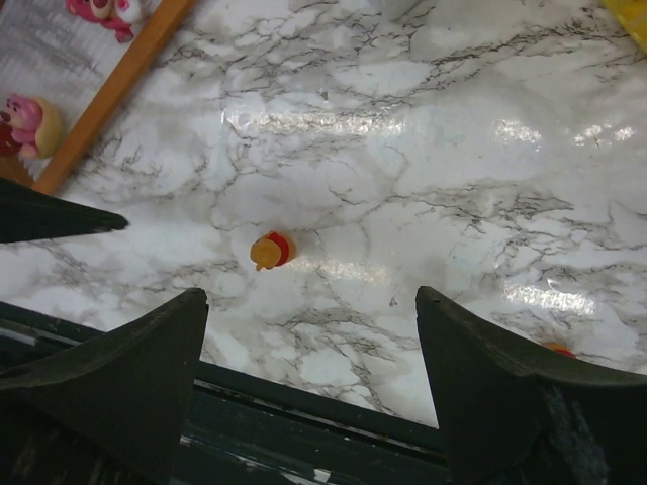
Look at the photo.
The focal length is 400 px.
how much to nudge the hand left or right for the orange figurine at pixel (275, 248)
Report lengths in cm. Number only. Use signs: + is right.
-3.5
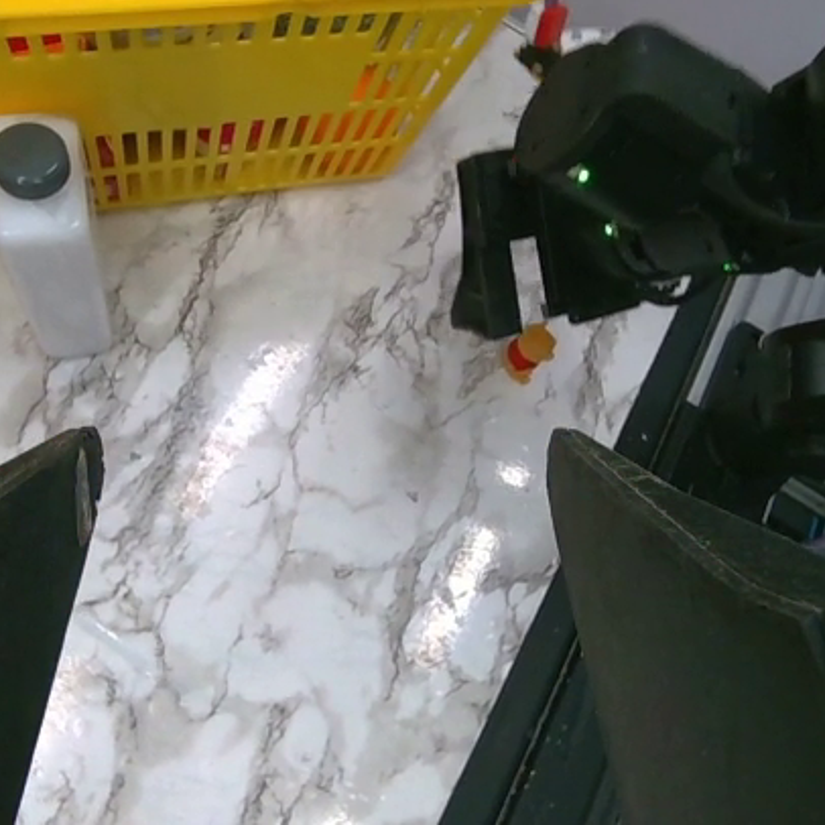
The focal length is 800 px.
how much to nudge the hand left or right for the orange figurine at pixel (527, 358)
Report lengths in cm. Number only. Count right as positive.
+12.6
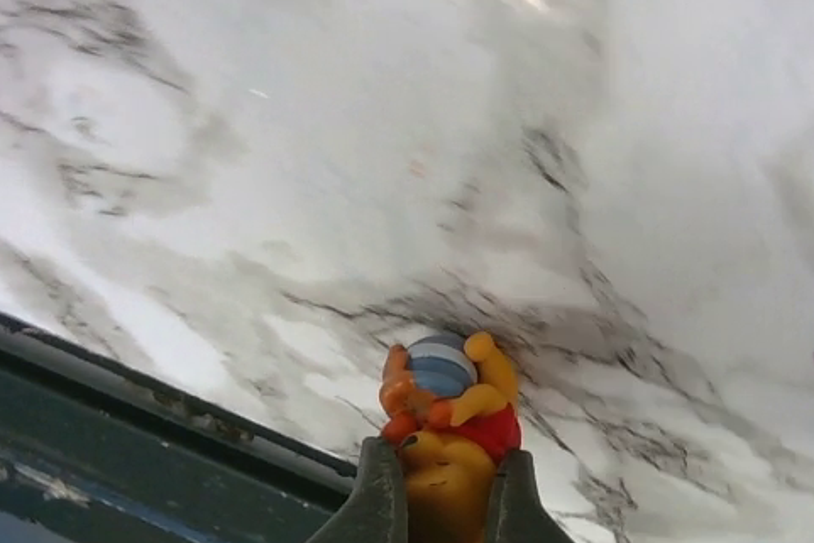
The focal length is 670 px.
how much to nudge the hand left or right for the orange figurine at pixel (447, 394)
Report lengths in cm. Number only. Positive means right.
-0.3
